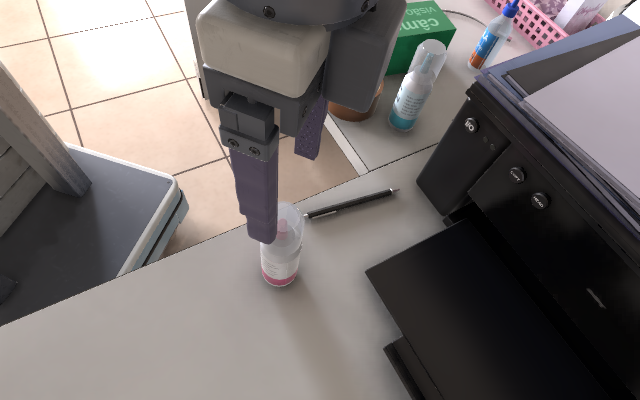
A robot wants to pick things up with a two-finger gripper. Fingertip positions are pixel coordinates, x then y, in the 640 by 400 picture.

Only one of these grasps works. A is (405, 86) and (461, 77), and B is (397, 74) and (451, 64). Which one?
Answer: B

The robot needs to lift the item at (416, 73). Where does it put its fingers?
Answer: [[402, 59], [446, 76]]

